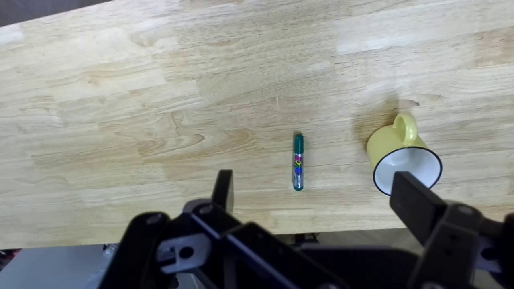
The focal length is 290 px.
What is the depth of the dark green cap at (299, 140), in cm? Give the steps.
Real size ≈ 3.6 cm
Edges: (299, 133), (299, 153)
Size in the image = 153 − 133 = 20 px
Distance from the camera = focal length × real size ÷ size in the image = 290 × 3.6 ÷ 20 = 52.2 cm
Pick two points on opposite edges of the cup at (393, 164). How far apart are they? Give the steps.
Real size ≈ 8.7 cm
Edges: (373, 177), (425, 144)
Size in the image = √((425 − 373)² + (177 − 144)²) = 62 px
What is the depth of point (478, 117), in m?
0.473
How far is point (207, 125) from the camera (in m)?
0.538
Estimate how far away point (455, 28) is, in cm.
41.2
